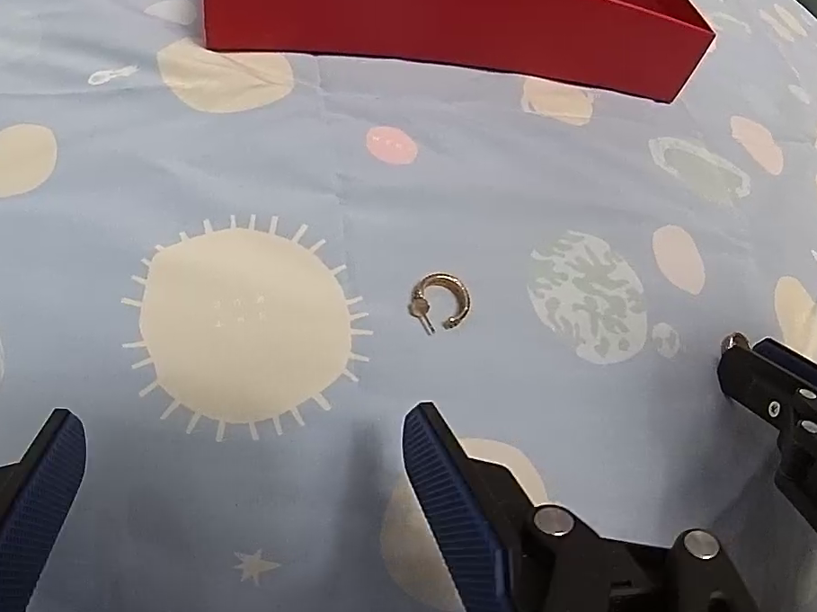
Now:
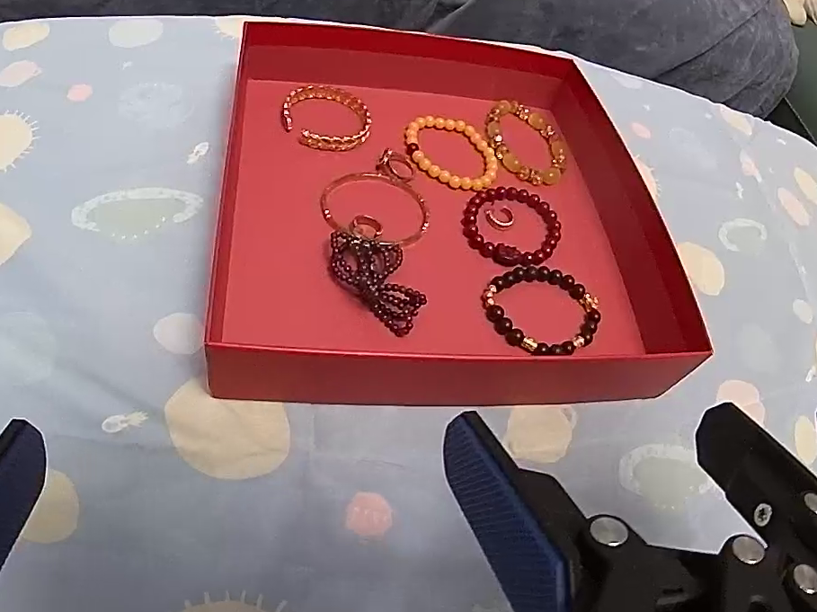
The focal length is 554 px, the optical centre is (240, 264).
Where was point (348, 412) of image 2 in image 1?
[353, 61]
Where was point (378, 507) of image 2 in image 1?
[401, 139]
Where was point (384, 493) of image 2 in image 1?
[405, 129]
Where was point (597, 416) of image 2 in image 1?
[612, 102]
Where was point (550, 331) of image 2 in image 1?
hidden
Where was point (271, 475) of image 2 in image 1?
[277, 108]
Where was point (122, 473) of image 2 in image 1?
[109, 115]
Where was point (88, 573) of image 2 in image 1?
[63, 215]
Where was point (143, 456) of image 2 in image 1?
[133, 99]
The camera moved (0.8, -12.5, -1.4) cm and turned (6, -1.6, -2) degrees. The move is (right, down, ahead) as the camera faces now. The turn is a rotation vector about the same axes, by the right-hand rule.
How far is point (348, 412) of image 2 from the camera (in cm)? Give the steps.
Same point in image 1: (353, 61)
Lens distortion: too large to triangulate
Depth ≈ 23.6 cm
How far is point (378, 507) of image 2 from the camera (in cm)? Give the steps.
Same point in image 1: (401, 139)
Lens distortion: too large to triangulate
Depth ≈ 21.0 cm
